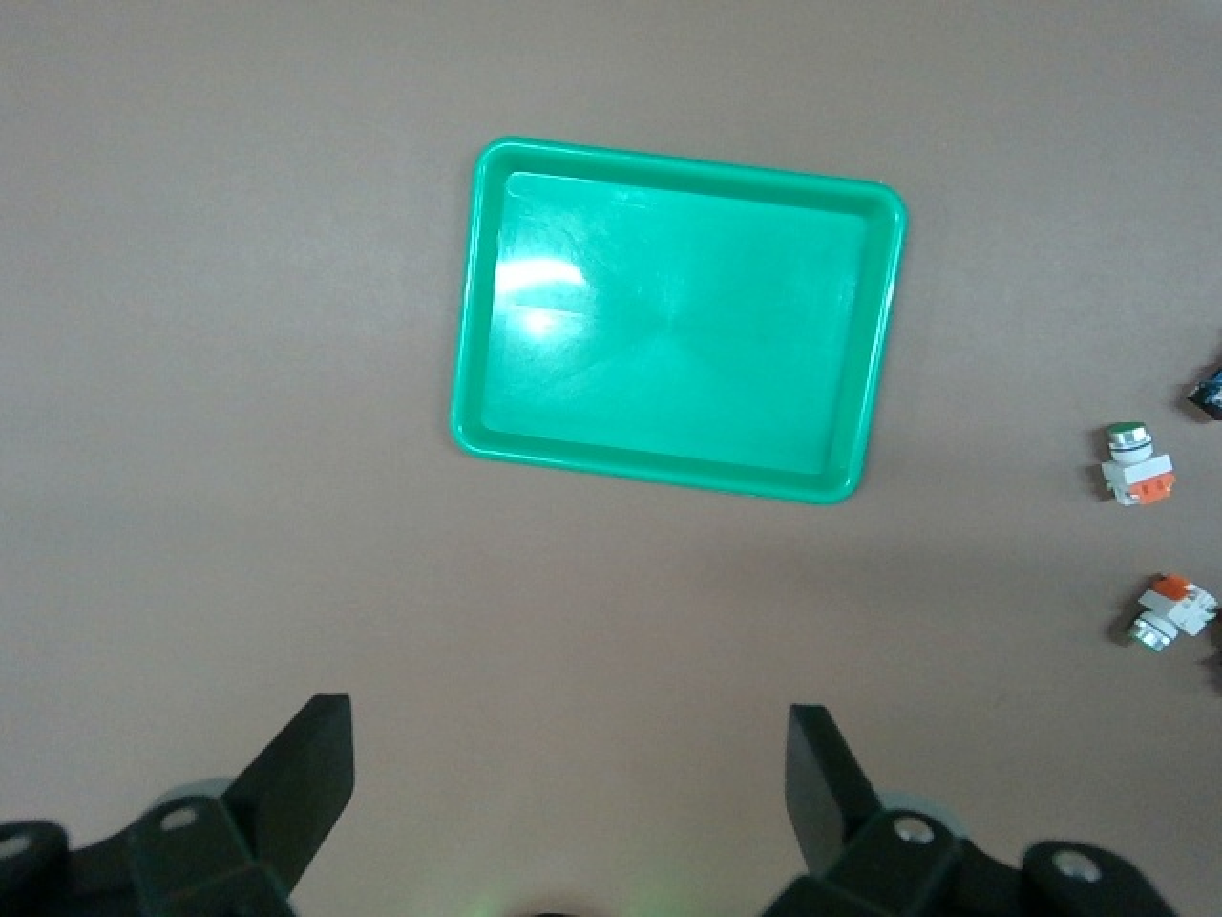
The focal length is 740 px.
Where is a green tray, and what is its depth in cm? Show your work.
Pixel: (678, 321)
Endpoints: (462, 293), (883, 349)
Size in the image = √((883 − 462)² + (349 − 293)²) = 425 px
Physical size ≈ 33.6 cm
Depth = focal length × physical size / size in the image = 740 × 33.6 / 425 = 58.5 cm
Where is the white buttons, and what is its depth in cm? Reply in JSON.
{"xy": [1135, 467], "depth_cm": 58.5}
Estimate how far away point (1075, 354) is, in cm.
59.8
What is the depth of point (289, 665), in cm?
67.1
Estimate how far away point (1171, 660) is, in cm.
63.7
